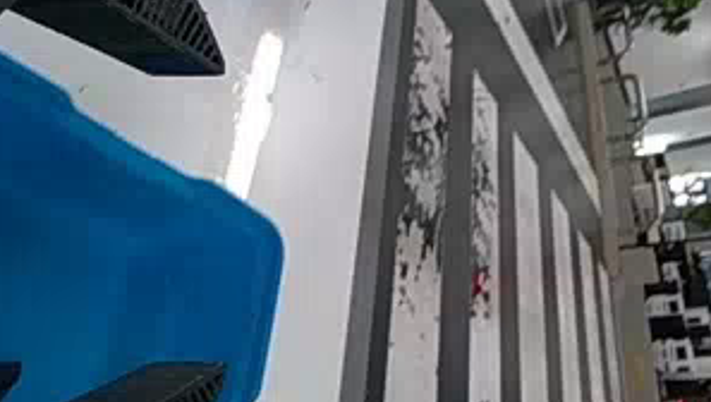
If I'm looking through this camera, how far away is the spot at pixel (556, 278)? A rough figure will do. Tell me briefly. 4075 millimetres, roughly.
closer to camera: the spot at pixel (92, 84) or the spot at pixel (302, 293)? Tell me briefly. Closer: the spot at pixel (92, 84)
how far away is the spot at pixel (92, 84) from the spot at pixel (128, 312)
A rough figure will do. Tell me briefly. About 153 millimetres.
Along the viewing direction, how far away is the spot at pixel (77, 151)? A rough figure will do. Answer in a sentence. It's 293 millimetres away.
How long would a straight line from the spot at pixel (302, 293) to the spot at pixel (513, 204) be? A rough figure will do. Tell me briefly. Roughly 3262 millimetres.
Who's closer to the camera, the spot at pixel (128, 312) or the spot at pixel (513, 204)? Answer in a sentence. The spot at pixel (128, 312) is nearer.
